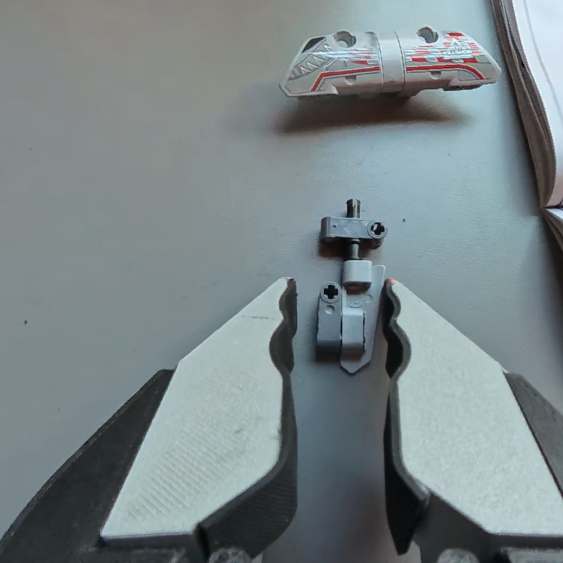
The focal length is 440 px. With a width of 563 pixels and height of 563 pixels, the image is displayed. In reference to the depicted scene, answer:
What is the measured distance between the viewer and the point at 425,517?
63 millimetres

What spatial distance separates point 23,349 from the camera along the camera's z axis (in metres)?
0.153

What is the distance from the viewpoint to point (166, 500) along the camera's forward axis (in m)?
0.067

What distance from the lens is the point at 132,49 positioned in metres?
0.192

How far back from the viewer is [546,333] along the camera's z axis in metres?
0.145

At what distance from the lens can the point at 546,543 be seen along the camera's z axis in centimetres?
5.4

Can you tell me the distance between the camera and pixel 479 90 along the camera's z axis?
18.1 cm

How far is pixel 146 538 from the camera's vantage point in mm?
62
